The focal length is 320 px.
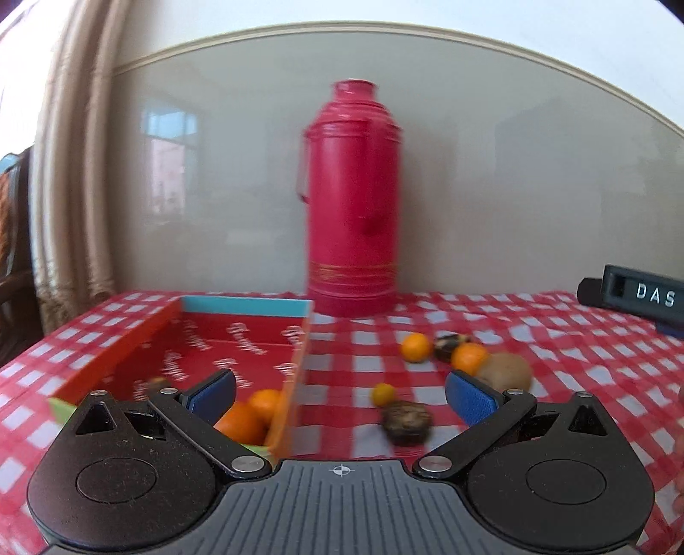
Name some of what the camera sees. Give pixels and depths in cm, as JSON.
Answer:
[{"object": "dark lumpy fruit", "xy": [406, 421], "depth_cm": 21.6}, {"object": "brown kiwi", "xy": [509, 369], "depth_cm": 25.5}, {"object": "small yellow fruit", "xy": [384, 393], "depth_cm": 26.5}, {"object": "counter", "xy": [556, 333], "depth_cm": 38.3}, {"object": "tall red flask", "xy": [353, 197], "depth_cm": 42.3}, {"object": "red box", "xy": [240, 342], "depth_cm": 37.7}]

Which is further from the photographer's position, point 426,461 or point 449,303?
point 449,303

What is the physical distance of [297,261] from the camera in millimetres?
610

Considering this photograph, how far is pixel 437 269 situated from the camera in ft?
1.995

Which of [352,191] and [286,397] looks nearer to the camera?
[286,397]

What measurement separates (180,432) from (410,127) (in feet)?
2.002

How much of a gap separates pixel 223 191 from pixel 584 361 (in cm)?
66.8

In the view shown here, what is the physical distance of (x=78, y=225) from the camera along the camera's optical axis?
19.90 inches

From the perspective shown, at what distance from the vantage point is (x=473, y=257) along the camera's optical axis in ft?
1.968

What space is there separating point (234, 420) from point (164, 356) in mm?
178

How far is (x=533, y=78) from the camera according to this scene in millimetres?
485

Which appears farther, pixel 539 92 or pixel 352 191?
pixel 539 92

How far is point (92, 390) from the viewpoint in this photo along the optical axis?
0.620 ft

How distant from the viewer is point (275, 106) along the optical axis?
0.530 metres

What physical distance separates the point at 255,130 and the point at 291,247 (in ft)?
0.805

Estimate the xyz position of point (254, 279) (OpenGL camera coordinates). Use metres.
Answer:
(-0.174, 0.030, -0.621)

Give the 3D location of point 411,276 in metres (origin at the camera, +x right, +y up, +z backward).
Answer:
(0.137, 0.035, -0.612)

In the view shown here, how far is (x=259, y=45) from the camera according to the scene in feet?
1.608
